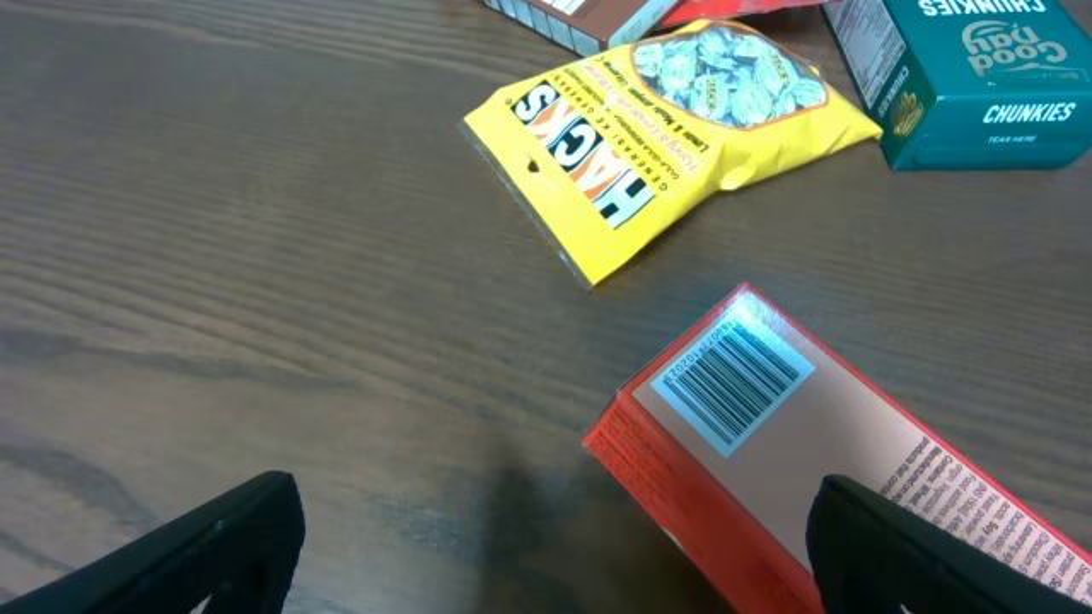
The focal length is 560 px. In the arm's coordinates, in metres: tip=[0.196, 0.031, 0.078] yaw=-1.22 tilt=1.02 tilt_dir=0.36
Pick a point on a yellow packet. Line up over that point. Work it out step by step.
Yellow packet: at (688, 113)
Going straight down, the gripper lands at: (550, 571)
Error right in the picture ≈ 0.060 m
Error up in the picture ≈ 0.179 m
Picture right, in the arm's axes = (cos(yaw), sin(yaw)) = (cos(-1.22), sin(-1.22)) = (0.344, -0.939)
Picture up, in the arm's axes = (-sin(yaw), cos(yaw)) = (0.939, 0.344)
Move = error right × picture right + error up × picture up = 0.060 × (0.344, -0.939) + 0.179 × (0.939, 0.344) = (0.189, 0.005) m
Target = tip + move = (0.196, 0.031) + (0.189, 0.005) = (0.385, 0.036) m
Length of the move = √(0.189² + 0.005²) = 0.189 m
Lined up to begin with (within 0.02 m)? 0.189 ≥ 0.02, so no
